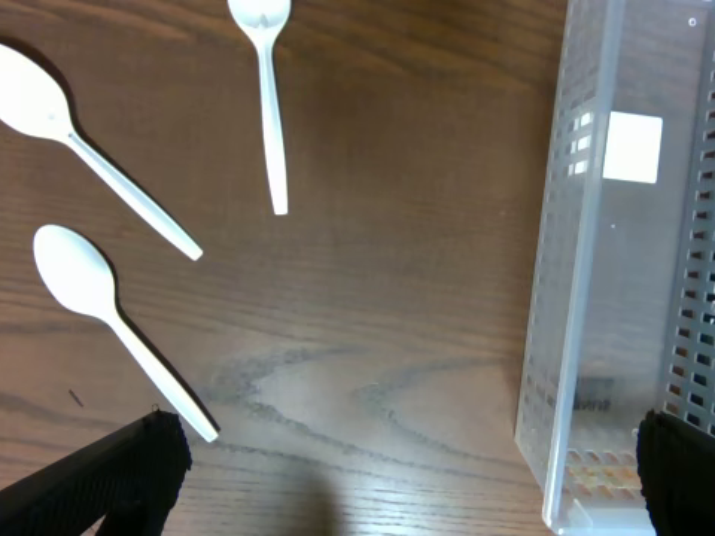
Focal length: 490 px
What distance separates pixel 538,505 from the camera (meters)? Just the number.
0.335

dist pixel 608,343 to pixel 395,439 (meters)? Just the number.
0.164

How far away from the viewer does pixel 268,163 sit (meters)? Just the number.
0.313

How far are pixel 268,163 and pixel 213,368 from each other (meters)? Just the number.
0.137

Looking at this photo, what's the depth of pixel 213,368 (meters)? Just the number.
0.323

